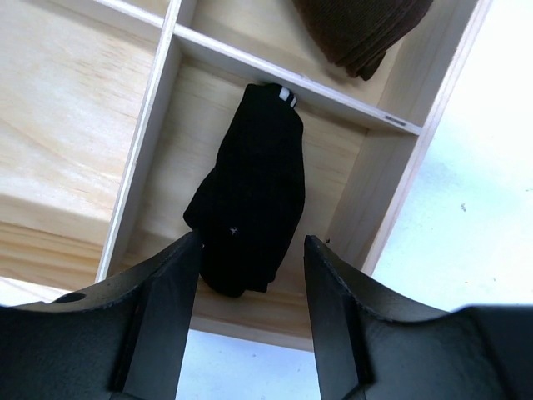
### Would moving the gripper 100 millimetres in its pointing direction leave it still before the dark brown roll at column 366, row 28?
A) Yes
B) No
B

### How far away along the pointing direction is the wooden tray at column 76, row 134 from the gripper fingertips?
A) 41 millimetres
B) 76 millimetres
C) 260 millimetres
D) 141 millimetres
A

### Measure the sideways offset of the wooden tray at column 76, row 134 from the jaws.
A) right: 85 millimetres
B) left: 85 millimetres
B

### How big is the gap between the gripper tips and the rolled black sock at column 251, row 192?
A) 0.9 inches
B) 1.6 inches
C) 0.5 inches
A

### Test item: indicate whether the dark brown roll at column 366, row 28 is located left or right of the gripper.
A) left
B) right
B

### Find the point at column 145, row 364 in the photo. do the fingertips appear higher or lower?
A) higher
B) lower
A

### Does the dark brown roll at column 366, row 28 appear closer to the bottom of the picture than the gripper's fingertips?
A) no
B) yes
A

